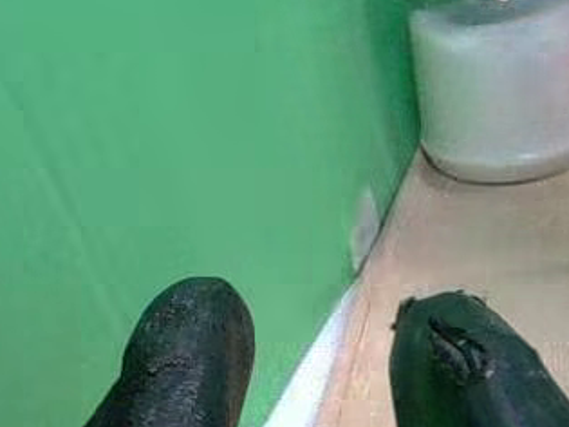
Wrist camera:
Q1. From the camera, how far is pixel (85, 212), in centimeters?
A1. It's roughly 23 centimeters from the lens.

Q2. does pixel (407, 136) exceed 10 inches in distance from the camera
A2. yes

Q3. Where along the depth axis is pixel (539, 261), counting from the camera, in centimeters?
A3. Pixel (539, 261) sits about 37 centimeters away.

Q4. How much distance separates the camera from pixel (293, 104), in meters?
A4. About 0.35 meters.

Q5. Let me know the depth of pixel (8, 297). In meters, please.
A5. Roughly 0.20 meters from the viewpoint.

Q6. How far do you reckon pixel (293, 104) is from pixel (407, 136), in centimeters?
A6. Approximately 15 centimeters.

